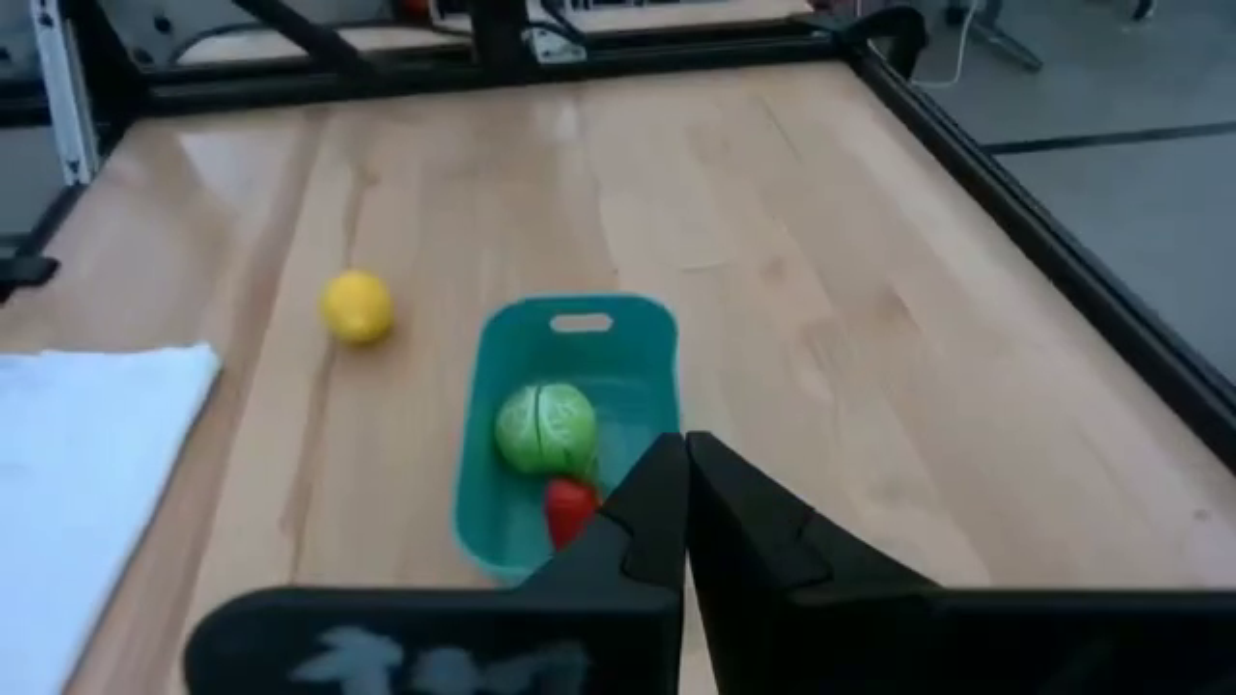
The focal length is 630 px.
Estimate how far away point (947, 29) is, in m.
2.789
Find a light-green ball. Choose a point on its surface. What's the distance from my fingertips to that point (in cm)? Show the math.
Where the fingertips would meet: at (681, 455), depth ~ 10.9 cm
Light-green ball: at (545, 425), depth ~ 30.5 cm
Ahead = object depth - fingertip depth = 30.5 - 10.9 = 19.6 cm
Right of the fingertips ~ -4.7 cm
Down from the fingertips ~ 1.9 cm
Distance = sqrt(ahead**2 + right**2 + down**2) = sqrt(19.6**2 + (-4.7)**2 + 1.9**2) = 20.2 cm
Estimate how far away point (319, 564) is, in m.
0.301
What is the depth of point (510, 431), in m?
0.307
